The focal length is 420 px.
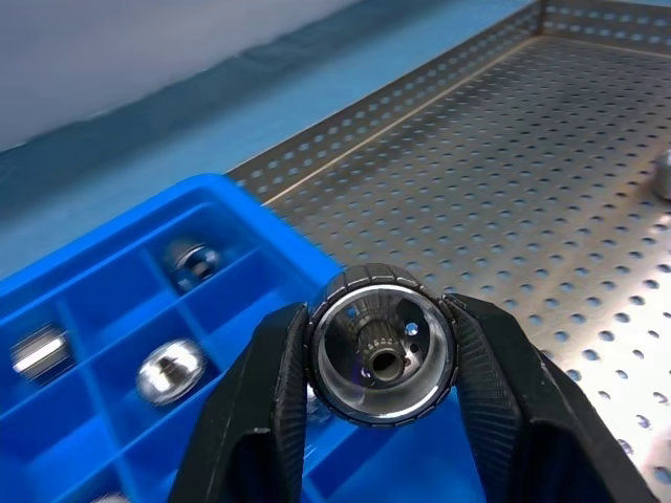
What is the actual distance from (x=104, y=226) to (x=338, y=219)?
0.157m

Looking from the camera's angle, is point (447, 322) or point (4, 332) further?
point (4, 332)

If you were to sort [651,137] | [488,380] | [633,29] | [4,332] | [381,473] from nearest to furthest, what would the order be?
1. [488,380]
2. [381,473]
3. [4,332]
4. [651,137]
5. [633,29]

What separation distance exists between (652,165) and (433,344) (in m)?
0.313

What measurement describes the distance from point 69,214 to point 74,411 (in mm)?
220

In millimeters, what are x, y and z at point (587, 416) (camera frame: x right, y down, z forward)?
(36, 24, 59)

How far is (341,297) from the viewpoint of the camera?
3.51 inches

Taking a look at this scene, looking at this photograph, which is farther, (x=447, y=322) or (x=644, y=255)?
(x=644, y=255)

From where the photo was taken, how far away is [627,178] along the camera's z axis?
0.987ft

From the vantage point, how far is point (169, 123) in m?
0.452

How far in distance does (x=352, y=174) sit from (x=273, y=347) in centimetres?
29.0

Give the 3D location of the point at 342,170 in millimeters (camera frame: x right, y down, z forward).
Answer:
(5, -72, 360)

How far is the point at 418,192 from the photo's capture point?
325mm

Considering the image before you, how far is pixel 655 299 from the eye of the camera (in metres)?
0.229

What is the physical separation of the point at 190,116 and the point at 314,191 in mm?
206

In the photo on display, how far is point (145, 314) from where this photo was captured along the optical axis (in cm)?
24.9

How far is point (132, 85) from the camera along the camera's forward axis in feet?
1.613

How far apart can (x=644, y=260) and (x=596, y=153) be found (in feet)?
0.376

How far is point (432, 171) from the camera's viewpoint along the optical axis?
34.1 centimetres

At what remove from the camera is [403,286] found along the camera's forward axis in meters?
0.089

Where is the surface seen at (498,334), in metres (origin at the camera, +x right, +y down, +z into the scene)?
(0.029, 0.015, 0.075)

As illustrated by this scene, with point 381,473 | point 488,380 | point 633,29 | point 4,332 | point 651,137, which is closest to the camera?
point 488,380
